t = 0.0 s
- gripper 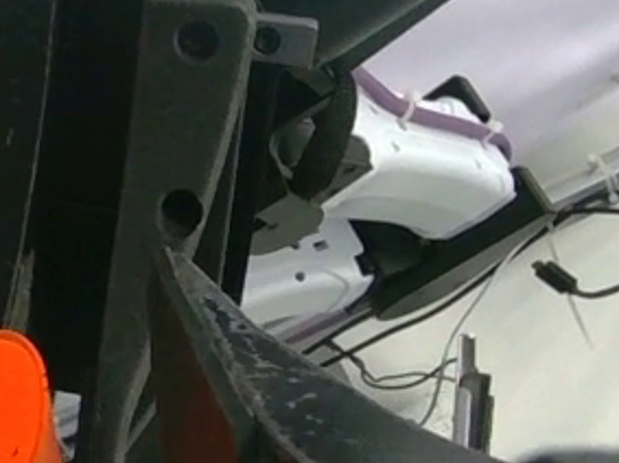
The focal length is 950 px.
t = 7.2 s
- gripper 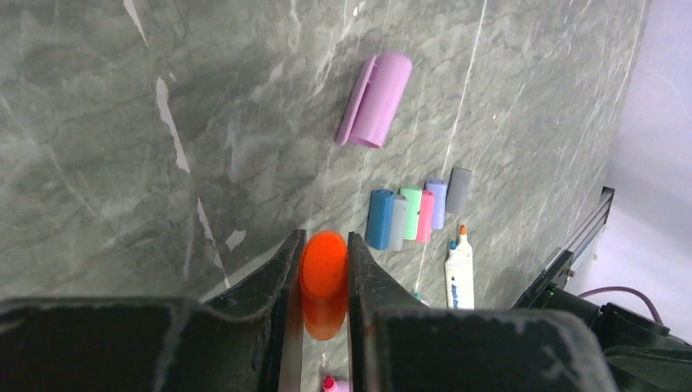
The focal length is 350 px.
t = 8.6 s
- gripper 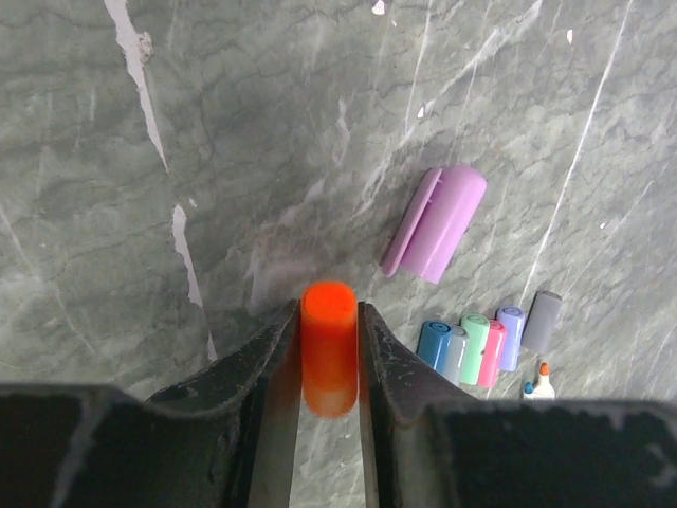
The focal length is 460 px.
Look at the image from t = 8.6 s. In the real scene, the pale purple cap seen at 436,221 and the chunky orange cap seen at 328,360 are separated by 0.056 m, point to point.
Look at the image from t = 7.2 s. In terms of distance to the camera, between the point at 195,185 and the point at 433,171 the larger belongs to the point at 433,171.
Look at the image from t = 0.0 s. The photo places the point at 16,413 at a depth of 0.116 m.
